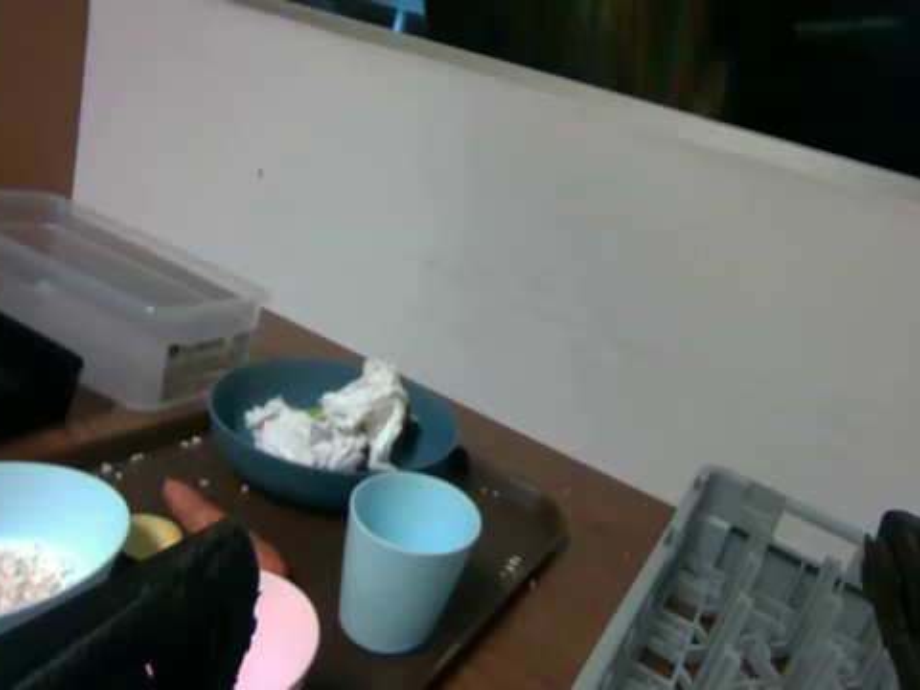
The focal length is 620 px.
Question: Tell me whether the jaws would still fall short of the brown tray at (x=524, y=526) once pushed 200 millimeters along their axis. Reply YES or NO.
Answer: YES

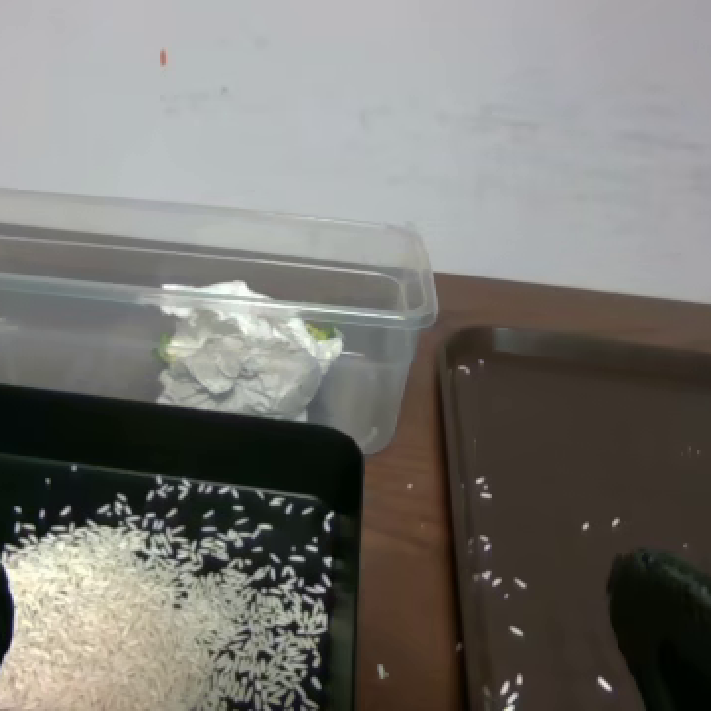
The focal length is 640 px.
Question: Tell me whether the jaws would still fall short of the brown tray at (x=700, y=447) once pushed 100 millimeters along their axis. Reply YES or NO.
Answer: YES

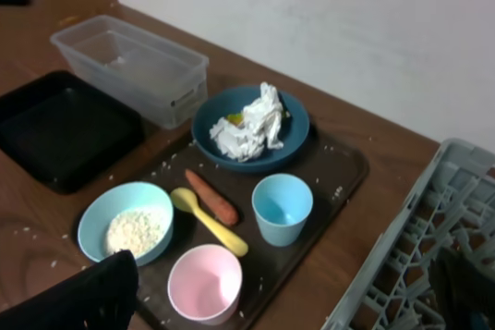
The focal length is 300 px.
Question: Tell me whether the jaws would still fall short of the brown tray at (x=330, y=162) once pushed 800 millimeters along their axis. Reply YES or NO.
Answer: NO

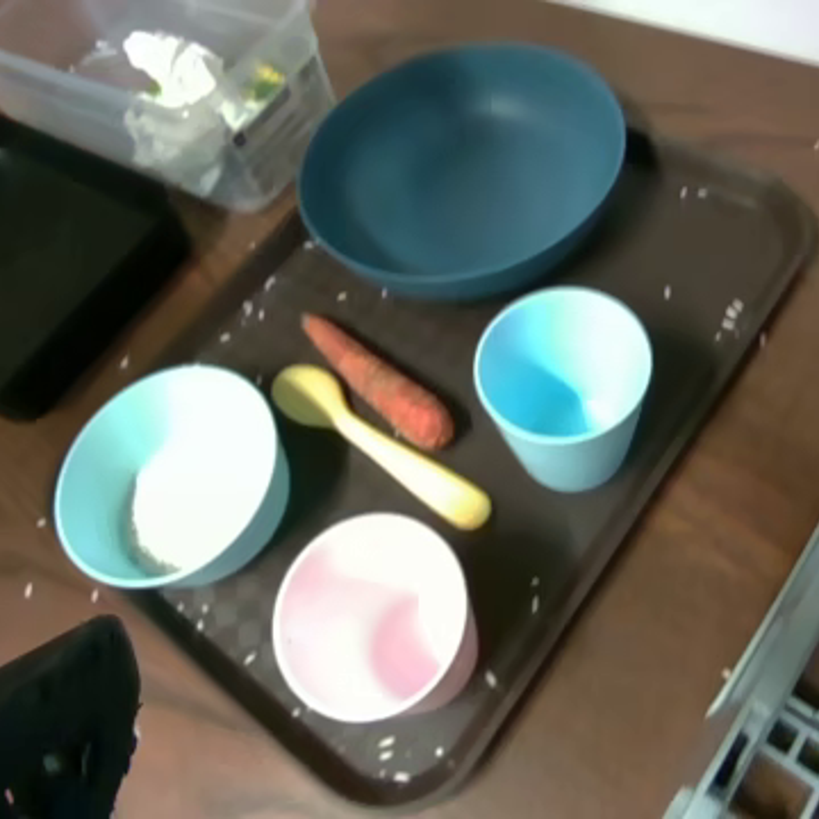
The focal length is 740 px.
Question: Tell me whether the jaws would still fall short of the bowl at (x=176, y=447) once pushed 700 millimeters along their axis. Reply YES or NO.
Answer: NO

